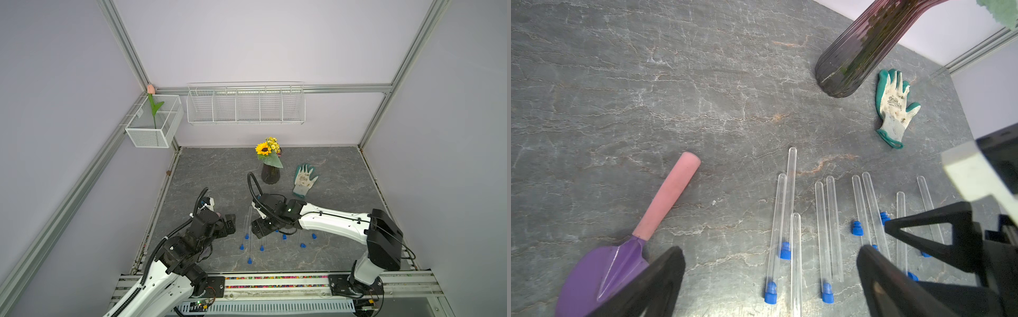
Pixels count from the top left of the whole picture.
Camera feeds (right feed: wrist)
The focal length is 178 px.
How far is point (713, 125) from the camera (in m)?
0.273
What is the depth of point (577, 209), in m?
0.191
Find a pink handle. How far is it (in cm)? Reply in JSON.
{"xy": [664, 203], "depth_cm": 20.3}
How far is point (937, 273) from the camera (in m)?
0.343
